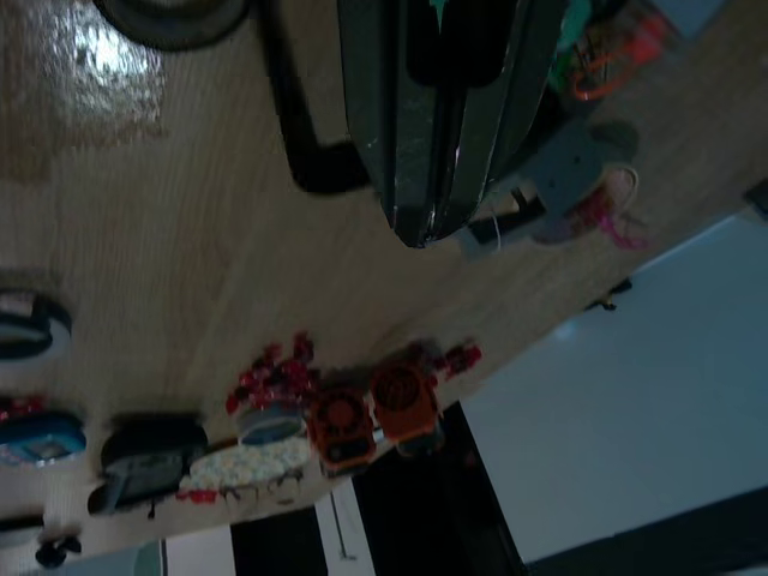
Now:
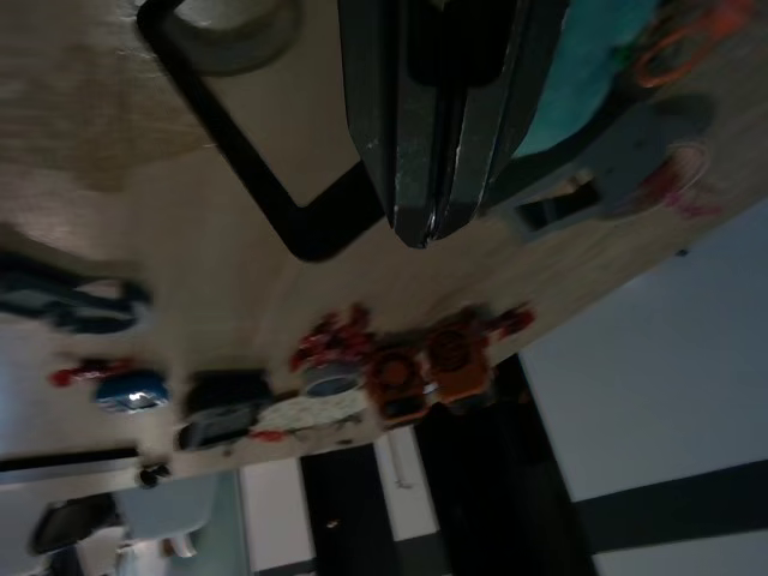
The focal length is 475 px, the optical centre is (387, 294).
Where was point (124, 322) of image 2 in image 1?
[36, 344]
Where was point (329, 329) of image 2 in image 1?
[271, 363]
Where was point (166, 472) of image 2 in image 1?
[76, 546]
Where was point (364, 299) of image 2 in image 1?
[309, 328]
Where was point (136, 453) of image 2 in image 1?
[42, 521]
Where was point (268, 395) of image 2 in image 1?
[201, 442]
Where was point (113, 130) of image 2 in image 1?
[38, 106]
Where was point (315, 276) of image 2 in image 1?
[257, 299]
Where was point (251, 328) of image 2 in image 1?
[185, 360]
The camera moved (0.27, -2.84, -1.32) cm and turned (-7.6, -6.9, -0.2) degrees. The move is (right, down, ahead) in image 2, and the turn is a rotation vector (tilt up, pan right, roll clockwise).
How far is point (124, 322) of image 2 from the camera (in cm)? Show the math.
In image 1: (36, 344)
Lens distortion: too large to triangulate
Depth ≈ 32.9 cm
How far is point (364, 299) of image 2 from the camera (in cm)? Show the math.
In image 1: (309, 328)
Lens distortion: small
With the camera's turn undone = (309, 328) rotated by (7.6, 6.9, 0.2) degrees = (367, 265)
Parallax in y = 265 - 299 = -34 px
Pixels from centre = 265 - 294 = -29 px
Depth = (focal length * move down - pixels from centre * move ahead) / parallax = (475 * (-2.84) - (-29) * (-1.32)) / (-34) = (-1349 - 38.28) / (-34) = -1387.28 / (-34) = 40.8 cm
